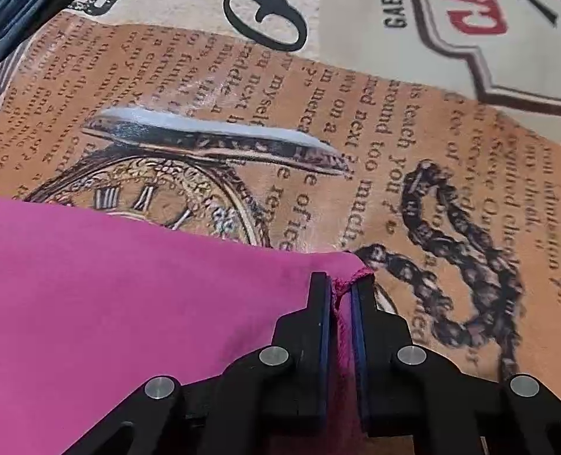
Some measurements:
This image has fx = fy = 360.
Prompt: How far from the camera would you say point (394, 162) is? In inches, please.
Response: 5.8 in

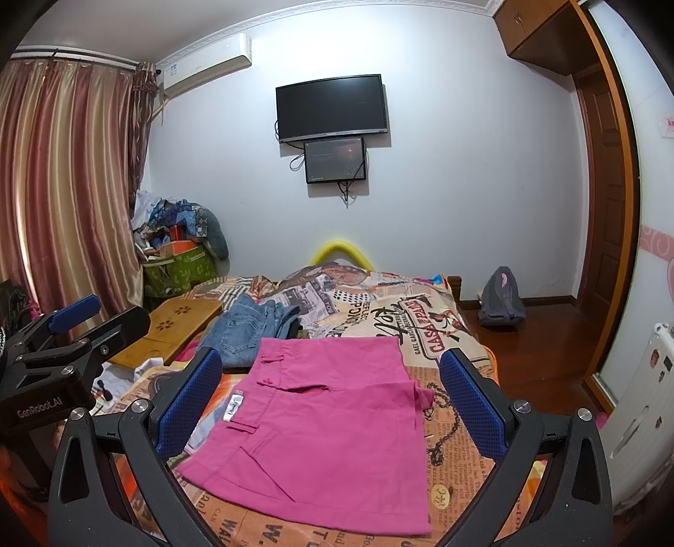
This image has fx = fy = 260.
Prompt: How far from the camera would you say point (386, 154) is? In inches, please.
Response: 60.4 in

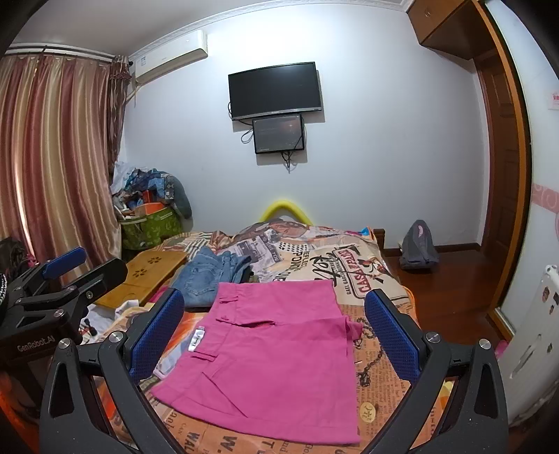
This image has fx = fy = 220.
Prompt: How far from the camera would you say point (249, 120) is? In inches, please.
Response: 63.3 in

